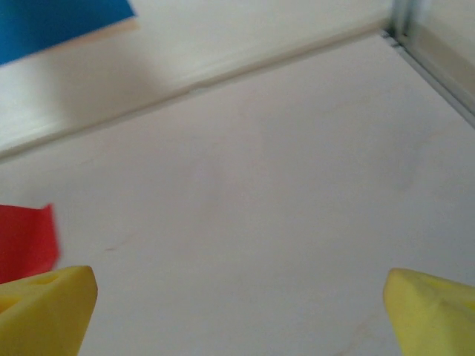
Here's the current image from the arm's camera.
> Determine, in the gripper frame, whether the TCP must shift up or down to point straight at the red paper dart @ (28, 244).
down
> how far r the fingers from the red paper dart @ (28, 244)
40.2 centimeters
